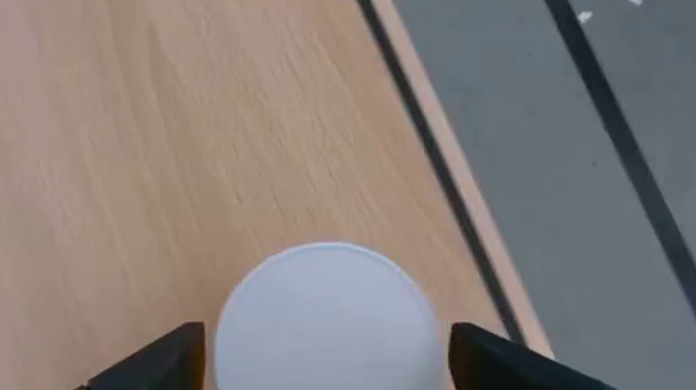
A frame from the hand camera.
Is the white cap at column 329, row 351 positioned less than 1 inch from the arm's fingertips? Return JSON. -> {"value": true}
